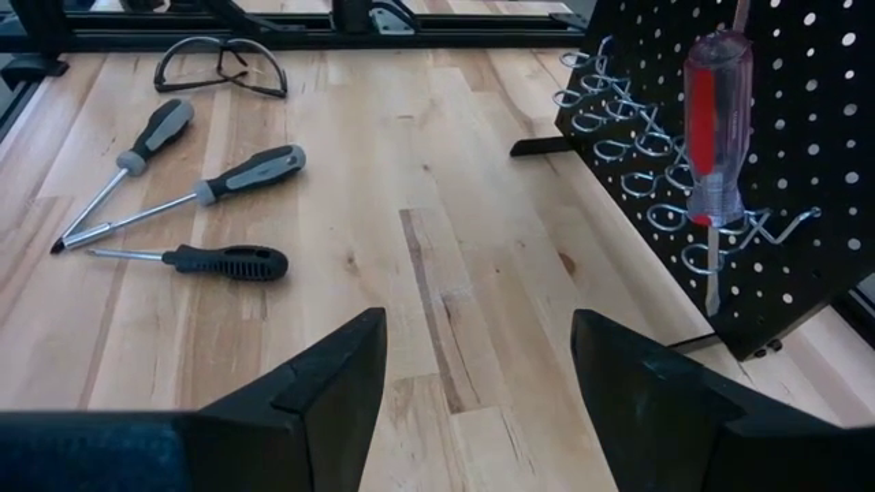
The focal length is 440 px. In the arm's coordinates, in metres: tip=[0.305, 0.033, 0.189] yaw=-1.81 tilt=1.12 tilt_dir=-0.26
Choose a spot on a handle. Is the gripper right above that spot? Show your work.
Handle: pixel (253, 264)
Spot straight below the gripper: below the picture
Gap right in the picture ≈ -0.144 m
Gap up in the picture ≈ 0.157 m
Picture right, in the arm's axes = (cos(yaw), sin(yaw)) = (cos(-1.81), sin(-1.81)) = (-0.237, -0.972)
Picture up, in the arm's axes = (-sin(yaw), cos(yaw)) = (0.972, -0.237)
Move = gap right · picture right + gap up · picture up = -0.144 · (-0.237, -0.972) + 0.157 · (0.972, -0.237) = (0.187, 0.103) m
Goal = tip + move = (0.305, 0.033) + (0.187, 0.103) = (0.492, 0.136) m
Length of the move = √(0.187² + 0.103²) = 0.213 m
Lined up (within 0.02 m)? 0.213 ≥ 0.02, so no
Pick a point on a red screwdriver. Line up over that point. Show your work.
Red screwdriver: pixel (718, 66)
Spot straight below the gripper: below the picture
Gap right in the picture ≈ 0.131 m
Gap up in the picture ≈ 0.158 m
Picture right, in the arm's axes = (cos(yaw), sin(yaw)) = (cos(-1.81), sin(-1.81)) = (-0.237, -0.972)
Picture up, in the arm's axes = (-sin(yaw), cos(yaw)) = (0.972, -0.237)
Move = gap right · picture right + gap up · picture up = 0.131 · (-0.237, -0.972) + 0.158 · (0.972, -0.237) = (0.123, -0.165) m
Goal = tip + move = (0.305, 0.033) + (0.123, -0.165) = (0.428, -0.132) m
Length of the move = √(0.123² + (-0.165)²) = 0.206 m
Lined up to begin with (within 0.02 m)? 0.206 ≥ 0.02, so no
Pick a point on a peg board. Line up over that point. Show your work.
Peg board: pixel (807, 170)
Spot straight below the gripper: below the picture
Gap right in the picture ≈ 0.208 m
Gap up in the picture ≈ 0.150 m
Picture right, in the arm's axes = (cos(yaw), sin(yaw)) = (cos(-1.81), sin(-1.81)) = (-0.237, -0.972)
Picture up, in the arm's axes = (-sin(yaw), cos(yaw)) = (0.972, -0.237)
Move = gap right · picture right + gap up · picture up = 0.208 · (-0.237, -0.972) + 0.150 · (0.972, -0.237) = (0.097, -0.238) m
Goal = tip + move = (0.305, 0.033) + (0.097, -0.238) = (0.402, -0.205) m
Length of the move = √(0.097² + (-0.238)²) = 0.257 m
Lined up to begin with (within 0.02 m)? 0.257 ≥ 0.02, so no
